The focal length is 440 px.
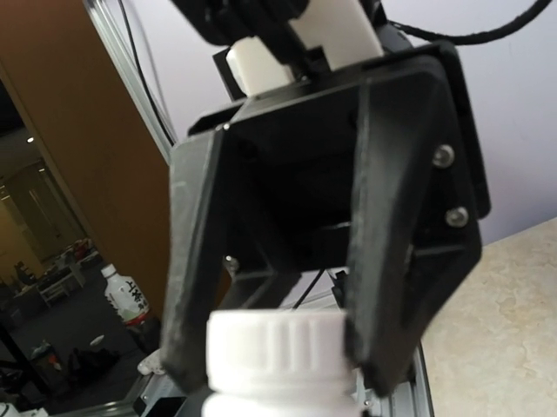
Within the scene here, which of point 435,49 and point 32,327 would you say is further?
point 32,327

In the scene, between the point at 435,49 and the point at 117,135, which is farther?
the point at 117,135

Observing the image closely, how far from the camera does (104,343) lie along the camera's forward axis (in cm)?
292.0

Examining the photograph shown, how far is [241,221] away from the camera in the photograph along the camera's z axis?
14.2 centimetres

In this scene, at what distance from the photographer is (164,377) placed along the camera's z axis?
0.83m

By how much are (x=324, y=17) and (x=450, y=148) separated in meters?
0.06

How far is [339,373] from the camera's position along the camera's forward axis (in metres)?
0.08

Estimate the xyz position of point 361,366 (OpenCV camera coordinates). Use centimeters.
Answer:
(1.6, 3.0, 8.0)

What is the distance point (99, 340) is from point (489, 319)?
2947mm

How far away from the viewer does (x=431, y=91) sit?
0.10m

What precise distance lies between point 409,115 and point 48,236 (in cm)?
380.0

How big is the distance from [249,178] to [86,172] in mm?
1003

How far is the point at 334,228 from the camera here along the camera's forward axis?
0.15 metres

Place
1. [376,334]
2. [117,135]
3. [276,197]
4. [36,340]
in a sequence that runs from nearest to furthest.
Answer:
1. [376,334]
2. [276,197]
3. [117,135]
4. [36,340]

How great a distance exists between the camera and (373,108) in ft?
0.36

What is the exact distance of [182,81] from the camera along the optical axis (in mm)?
786

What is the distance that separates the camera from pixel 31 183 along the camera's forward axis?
131.12 inches

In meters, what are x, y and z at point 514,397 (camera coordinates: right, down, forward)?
(0.262, 0.206, 0.427)

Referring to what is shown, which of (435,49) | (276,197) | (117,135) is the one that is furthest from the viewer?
(117,135)

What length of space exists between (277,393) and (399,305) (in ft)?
0.10

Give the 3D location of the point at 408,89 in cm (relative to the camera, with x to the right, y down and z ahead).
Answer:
(3.4, -3.0, 10.8)

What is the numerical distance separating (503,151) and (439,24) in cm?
24.7
